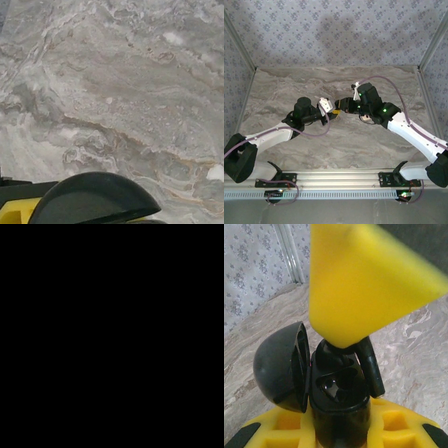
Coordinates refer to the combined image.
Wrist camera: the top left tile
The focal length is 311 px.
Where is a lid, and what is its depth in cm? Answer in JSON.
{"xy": [90, 202], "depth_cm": 9.5}
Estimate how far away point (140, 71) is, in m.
0.41
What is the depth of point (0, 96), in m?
0.62
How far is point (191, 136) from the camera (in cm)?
34.0
